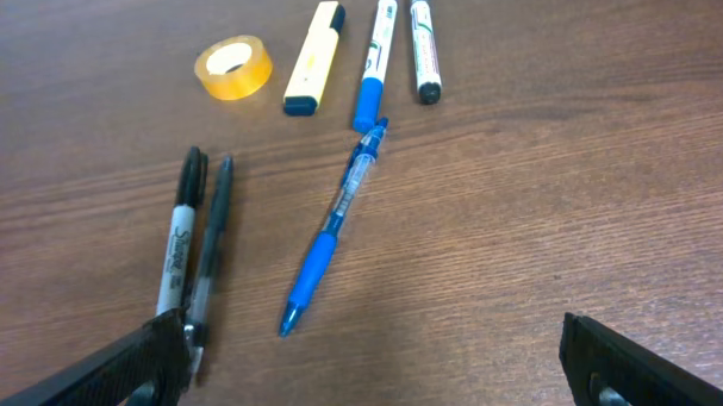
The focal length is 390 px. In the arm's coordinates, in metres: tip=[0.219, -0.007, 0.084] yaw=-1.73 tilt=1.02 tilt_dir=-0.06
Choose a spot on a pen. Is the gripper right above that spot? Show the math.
Pen: at (363, 156)
Spot straight below the gripper: (412, 385)
Gap right in the image ≈ -0.023 m
Gap up in the image ≈ 0.125 m
Image right, in the arm's axes = (cos(yaw), sin(yaw)) = (cos(-1.73), sin(-1.73)) = (-0.159, -0.987)
Image up, in the arm's axes = (-sin(yaw), cos(yaw)) = (0.987, -0.159)
Move = gap right · image right + gap up · image up = -0.023 · (-0.159, -0.987) + 0.125 · (0.987, -0.159) = (0.127, 0.003) m
Target = tip + move = (0.219, -0.007) + (0.127, 0.003) = (0.346, -0.004) m
Length of the move = √(0.127² + 0.003²) = 0.127 m
Lined up (within 0.02 m)? 0.127 ≥ 0.02, so no
